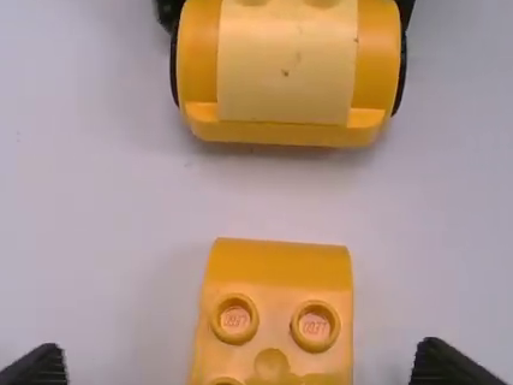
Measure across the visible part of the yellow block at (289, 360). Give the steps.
Real span ≈ 3.0 cm
Edge pixels: (194, 360), (351, 360)
Span in pixels = 351 − 194 = 157 px
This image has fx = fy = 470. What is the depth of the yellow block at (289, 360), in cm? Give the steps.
Depth = focal length × real span ÷ span in pixels = 470 × 3.0 ÷ 157 = 9.0 cm
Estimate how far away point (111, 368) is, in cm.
11.1
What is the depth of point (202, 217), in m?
0.128
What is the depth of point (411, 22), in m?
0.155
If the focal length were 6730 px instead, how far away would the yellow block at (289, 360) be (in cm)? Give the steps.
Depth = focal length × real span ÷ span in pixels = 6730 × 3.0 ÷ 157 = 128.6 cm
